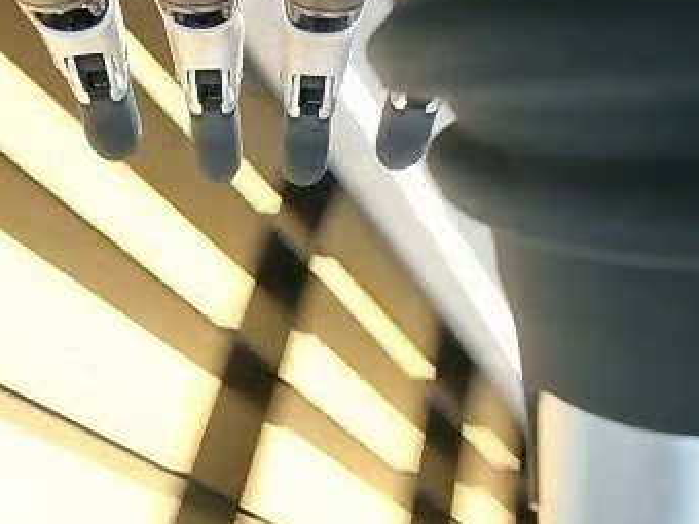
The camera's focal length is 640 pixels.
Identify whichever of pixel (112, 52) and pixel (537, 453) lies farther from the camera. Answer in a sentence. In terms of distance to the camera, between pixel (112, 52) and pixel (537, 453) the larger belongs to pixel (112, 52).
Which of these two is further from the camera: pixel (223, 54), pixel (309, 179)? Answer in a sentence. Measured from the camera, the farther of pixel (223, 54) and pixel (309, 179) is pixel (309, 179).
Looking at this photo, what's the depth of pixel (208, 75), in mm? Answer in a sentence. In camera coordinates, pixel (208, 75) has a depth of 177 mm.
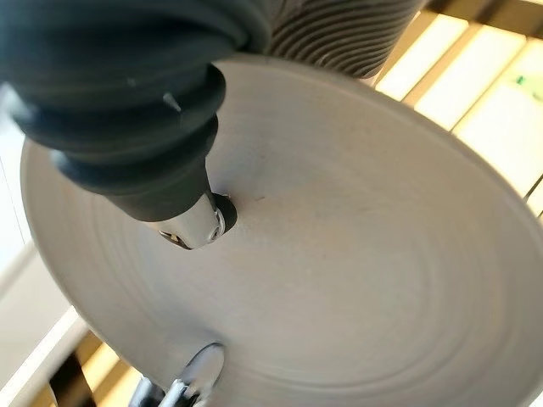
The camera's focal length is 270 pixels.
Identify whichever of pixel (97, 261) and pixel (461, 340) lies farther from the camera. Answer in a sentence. In terms of distance to the camera, between pixel (97, 261) and pixel (461, 340) the larger belongs to pixel (97, 261).
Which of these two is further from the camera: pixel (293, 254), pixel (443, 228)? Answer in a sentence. Measured from the camera, the farther of pixel (293, 254) and pixel (443, 228) is pixel (293, 254).
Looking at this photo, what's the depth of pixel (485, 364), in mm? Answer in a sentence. In camera coordinates, pixel (485, 364) has a depth of 96 mm.
